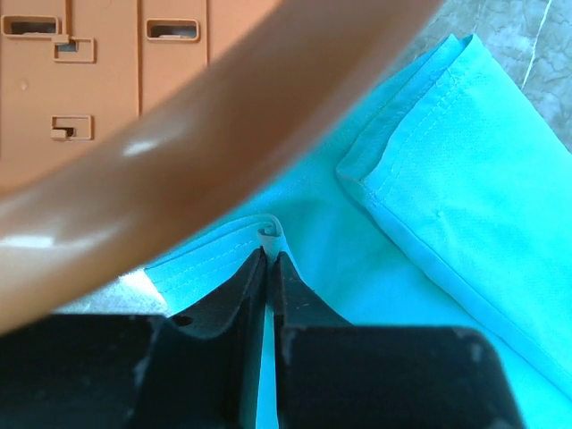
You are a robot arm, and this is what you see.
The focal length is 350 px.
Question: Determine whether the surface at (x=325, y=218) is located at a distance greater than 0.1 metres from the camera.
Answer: Yes.

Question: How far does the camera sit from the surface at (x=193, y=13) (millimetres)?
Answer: 179

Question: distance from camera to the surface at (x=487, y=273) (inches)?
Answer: 7.9

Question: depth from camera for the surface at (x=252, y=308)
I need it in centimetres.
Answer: 8.5

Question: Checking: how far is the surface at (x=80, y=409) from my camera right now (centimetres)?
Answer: 2.9

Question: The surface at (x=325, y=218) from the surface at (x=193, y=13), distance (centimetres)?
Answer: 12.8

